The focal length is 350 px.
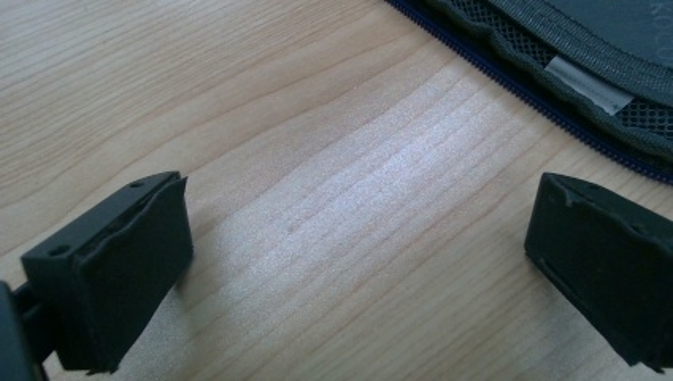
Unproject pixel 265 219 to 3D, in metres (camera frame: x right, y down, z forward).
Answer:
(-0.021, 0.009, 0.101)

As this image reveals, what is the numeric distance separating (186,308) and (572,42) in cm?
14.3

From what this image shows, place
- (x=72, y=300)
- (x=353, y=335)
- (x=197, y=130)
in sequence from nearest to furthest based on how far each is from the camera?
1. (x=72, y=300)
2. (x=353, y=335)
3. (x=197, y=130)

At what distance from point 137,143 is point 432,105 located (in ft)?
0.322

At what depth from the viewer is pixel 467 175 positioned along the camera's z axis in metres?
0.107

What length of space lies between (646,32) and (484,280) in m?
0.093

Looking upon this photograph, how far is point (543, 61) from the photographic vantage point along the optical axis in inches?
4.44

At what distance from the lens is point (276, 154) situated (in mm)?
110

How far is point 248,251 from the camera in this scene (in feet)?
0.321

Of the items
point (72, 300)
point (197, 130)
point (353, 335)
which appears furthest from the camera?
point (197, 130)

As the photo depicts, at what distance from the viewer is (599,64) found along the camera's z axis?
0.108 meters

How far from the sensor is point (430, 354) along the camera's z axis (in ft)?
0.289

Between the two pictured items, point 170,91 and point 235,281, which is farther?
point 170,91

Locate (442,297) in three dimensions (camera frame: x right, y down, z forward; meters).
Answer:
(0.029, 0.029, 0.094)

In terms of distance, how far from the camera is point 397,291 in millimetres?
94

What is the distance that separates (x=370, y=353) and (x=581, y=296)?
0.050 metres

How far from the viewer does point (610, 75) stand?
0.106m

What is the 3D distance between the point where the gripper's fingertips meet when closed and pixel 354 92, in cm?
3.7

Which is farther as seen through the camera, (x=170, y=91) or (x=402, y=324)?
(x=170, y=91)

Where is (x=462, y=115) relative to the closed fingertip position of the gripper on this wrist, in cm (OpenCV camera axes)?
(3.3, -2.7, 0.4)

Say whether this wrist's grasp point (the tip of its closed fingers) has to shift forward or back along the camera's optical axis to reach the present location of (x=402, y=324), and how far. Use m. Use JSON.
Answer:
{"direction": "back", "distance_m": 0.021}

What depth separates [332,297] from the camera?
0.093 meters

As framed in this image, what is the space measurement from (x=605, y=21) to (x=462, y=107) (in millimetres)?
51

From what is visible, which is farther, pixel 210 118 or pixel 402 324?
pixel 210 118

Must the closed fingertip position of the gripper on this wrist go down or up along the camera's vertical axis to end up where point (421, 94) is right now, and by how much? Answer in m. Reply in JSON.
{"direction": "up", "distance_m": 0.035}

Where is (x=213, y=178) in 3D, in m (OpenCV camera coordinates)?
(-0.038, -0.004, 0.106)

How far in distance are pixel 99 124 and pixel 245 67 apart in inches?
2.04
